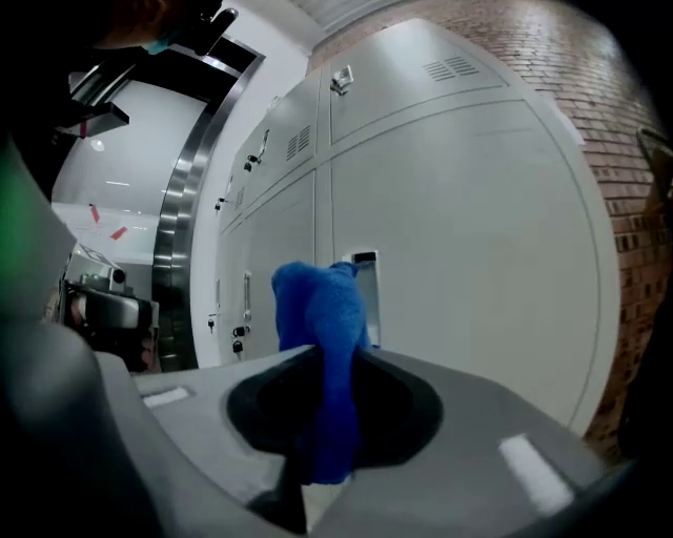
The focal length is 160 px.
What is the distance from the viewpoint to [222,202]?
54.4 centimetres

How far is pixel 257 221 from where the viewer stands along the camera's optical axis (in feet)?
1.087

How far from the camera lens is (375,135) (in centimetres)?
16.6

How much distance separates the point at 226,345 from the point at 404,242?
2.004ft

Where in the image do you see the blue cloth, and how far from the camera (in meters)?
(339, 328), 0.101 meters

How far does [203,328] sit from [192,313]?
0.072 metres

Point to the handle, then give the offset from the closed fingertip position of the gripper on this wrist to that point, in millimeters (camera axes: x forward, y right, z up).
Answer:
(365,290), offset (57, 36, 30)

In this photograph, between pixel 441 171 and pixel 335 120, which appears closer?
pixel 441 171

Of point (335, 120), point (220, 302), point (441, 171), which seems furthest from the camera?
point (220, 302)

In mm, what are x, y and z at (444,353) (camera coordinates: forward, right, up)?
(113, 92, -74)

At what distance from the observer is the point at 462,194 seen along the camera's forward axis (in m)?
0.112

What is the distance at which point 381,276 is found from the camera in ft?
0.508

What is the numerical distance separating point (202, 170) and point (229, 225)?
380mm

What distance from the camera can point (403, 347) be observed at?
136 mm

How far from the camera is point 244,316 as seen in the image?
0.341 m

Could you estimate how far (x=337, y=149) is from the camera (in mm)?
202

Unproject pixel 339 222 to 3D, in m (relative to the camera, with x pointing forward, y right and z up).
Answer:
(0.191, 0.001, 0.057)

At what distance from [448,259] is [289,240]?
0.218m

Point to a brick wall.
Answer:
(620,158)
